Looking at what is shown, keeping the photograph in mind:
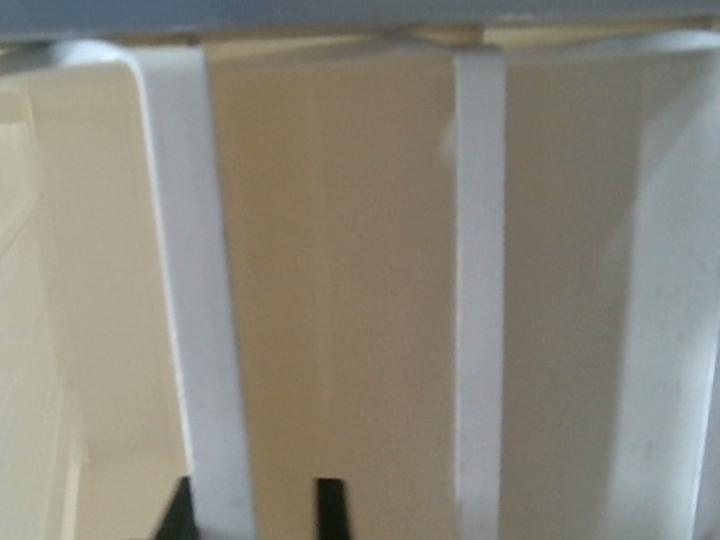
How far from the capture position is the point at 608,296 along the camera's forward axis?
195mm

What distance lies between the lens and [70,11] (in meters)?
0.11

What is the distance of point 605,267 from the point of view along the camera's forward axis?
19.1cm

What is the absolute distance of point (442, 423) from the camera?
172 mm

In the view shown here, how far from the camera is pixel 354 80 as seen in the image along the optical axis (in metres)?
0.14

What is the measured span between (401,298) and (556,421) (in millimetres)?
72

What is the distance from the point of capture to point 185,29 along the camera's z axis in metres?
0.12

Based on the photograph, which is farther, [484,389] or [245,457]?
[484,389]

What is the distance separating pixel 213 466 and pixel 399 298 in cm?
6.0

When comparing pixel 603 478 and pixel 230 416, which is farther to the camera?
pixel 603 478

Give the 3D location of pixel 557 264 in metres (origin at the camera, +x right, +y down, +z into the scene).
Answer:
(0.053, -0.001, 0.185)

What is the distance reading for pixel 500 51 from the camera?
0.484ft

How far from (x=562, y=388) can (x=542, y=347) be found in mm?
16

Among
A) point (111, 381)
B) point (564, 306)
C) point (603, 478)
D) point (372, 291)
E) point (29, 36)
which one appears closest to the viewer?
point (29, 36)

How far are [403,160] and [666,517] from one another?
139 millimetres

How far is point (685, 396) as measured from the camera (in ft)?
0.63

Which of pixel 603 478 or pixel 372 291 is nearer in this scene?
pixel 372 291

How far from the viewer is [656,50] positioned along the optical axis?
0.17 meters

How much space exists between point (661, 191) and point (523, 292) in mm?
46

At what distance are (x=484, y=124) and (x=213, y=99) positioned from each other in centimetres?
6.0

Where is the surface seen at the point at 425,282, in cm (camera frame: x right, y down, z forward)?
(1.5, 0.3, 16.1)

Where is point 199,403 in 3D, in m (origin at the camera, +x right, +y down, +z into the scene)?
(-0.031, 0.026, 0.126)

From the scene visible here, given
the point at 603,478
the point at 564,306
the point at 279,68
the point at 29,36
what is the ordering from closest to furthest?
the point at 29,36 → the point at 279,68 → the point at 564,306 → the point at 603,478
